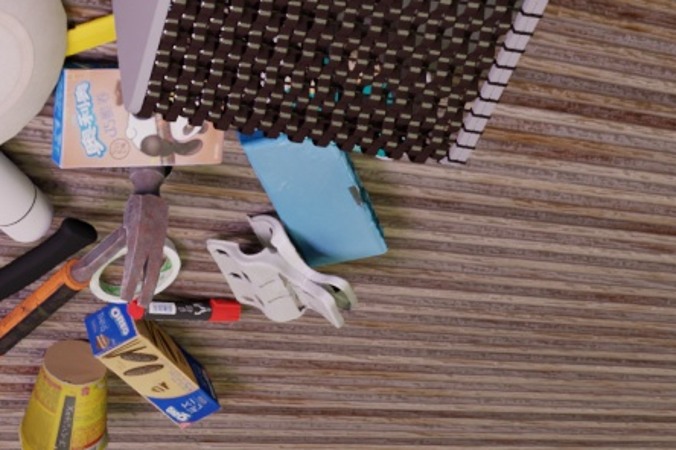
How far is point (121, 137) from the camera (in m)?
1.194
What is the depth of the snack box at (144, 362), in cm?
151.4
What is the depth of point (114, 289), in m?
1.402
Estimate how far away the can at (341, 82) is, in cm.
121.9
